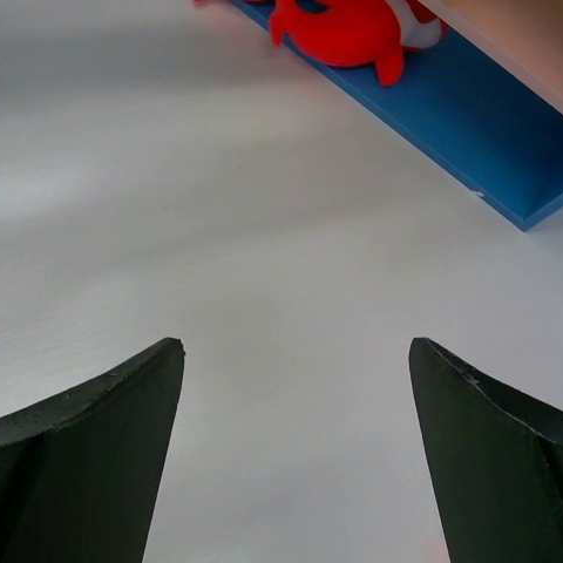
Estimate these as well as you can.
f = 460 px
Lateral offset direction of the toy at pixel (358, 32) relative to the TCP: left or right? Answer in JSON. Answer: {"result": "right"}
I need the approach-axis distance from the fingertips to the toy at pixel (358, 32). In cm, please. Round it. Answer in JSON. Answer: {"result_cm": 43}
